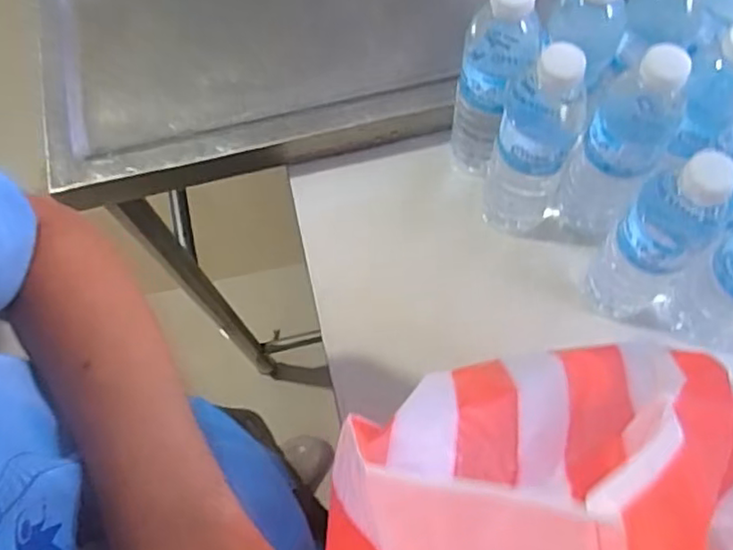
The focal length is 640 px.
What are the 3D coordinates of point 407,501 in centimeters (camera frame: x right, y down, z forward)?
(1.0, 5.6, 16.0)

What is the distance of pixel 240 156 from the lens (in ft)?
2.02

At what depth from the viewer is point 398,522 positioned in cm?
16.2

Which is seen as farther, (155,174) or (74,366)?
(155,174)

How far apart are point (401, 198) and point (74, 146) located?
315mm

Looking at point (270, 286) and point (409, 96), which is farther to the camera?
point (270, 286)

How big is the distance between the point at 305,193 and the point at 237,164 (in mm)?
70

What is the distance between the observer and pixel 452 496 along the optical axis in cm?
15.0

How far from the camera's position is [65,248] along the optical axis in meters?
0.35

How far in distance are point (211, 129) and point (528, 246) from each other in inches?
12.77

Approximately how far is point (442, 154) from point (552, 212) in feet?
0.41

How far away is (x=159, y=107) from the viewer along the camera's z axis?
645 millimetres

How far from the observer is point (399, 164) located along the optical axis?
64.7cm

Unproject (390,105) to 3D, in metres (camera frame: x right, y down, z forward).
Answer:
(0.024, -0.163, 0.619)

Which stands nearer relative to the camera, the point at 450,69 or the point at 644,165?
the point at 644,165

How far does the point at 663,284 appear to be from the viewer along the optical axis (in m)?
0.56

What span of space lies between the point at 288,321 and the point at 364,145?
89.5 centimetres

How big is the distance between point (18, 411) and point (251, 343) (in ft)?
3.19

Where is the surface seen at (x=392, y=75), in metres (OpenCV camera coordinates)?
(0.026, -0.199, 0.639)

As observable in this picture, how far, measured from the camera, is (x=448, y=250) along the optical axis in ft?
2.08

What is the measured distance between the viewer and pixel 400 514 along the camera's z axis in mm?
162

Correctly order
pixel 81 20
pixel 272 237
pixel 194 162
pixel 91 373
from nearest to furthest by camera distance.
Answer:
pixel 91 373 → pixel 194 162 → pixel 81 20 → pixel 272 237

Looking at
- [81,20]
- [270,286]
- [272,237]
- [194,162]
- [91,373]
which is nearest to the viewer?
[91,373]
